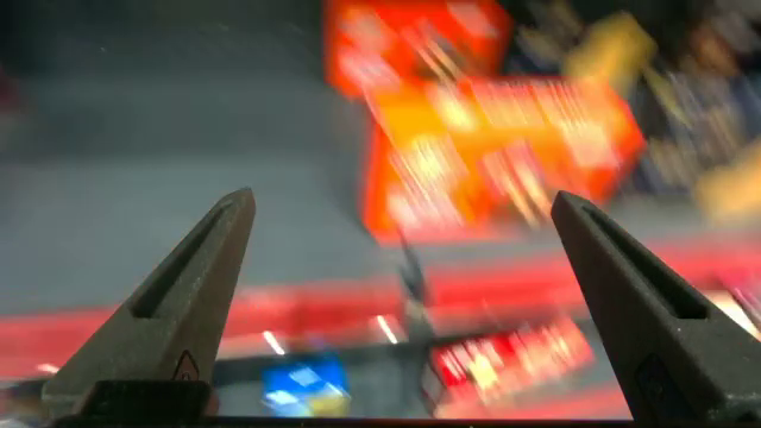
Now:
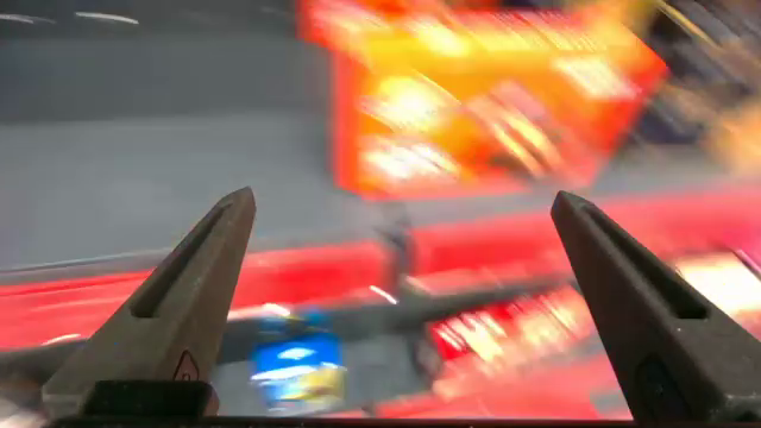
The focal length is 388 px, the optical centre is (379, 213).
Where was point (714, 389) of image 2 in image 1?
on the gripper
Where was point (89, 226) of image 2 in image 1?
hidden
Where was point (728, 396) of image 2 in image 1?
on the gripper
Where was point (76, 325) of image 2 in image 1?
hidden
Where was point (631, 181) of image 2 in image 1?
hidden
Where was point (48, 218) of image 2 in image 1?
hidden
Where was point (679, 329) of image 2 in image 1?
on the gripper
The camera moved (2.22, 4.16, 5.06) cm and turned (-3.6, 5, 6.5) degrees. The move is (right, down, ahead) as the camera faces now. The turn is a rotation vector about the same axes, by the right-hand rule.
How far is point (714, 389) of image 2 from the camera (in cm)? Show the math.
In image 1: it moves with the camera, so can't triangulate
Depth ≈ 6.3 cm
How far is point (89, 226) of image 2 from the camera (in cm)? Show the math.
In image 1: hidden, so can't triangulate
Depth ≈ 22.5 cm
